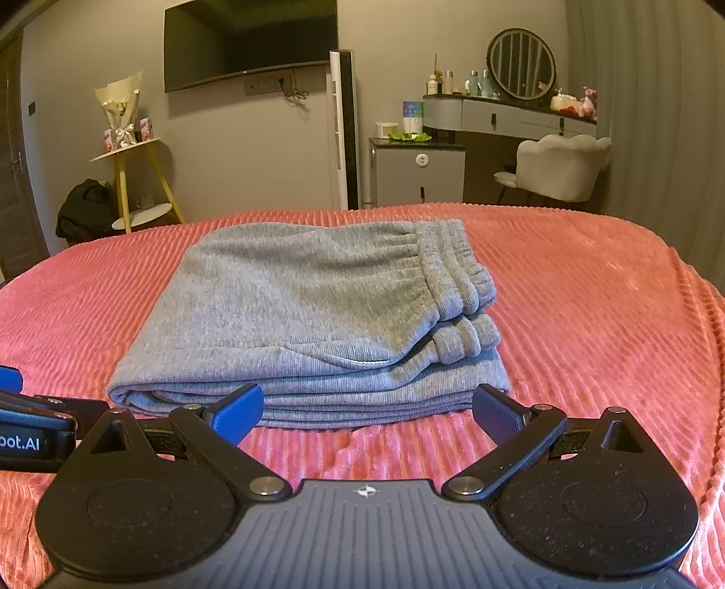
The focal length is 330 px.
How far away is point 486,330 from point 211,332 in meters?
0.238

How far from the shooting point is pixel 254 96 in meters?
1.570

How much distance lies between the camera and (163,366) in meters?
0.238

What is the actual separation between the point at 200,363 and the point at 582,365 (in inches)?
13.57

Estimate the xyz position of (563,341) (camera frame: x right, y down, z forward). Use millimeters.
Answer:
(208, 43, 302)

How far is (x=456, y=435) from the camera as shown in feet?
0.777

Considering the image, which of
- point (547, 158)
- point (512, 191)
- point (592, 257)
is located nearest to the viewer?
point (592, 257)

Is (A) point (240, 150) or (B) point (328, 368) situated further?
(A) point (240, 150)

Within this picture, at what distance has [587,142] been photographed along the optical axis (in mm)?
1118

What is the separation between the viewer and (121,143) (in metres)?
1.283

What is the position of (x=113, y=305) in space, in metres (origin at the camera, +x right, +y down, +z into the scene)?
(-0.363, 0.006, 0.380)

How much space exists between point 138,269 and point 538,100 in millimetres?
2191

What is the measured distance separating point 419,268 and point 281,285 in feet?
0.458

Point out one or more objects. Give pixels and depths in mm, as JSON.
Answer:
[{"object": "dark bag", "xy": [85, 214], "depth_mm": 1394}, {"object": "wall TV", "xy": [248, 41], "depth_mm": 1334}, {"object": "white chair", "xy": [563, 166], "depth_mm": 1231}, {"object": "grey cabinet", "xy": [417, 176], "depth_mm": 1507}, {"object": "yellow side table", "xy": [124, 193], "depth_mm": 1374}]

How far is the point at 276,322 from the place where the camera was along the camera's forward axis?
0.939 feet

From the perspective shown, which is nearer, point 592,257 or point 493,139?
point 592,257

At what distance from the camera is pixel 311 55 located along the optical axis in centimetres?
142.8

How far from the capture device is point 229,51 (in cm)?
134.9
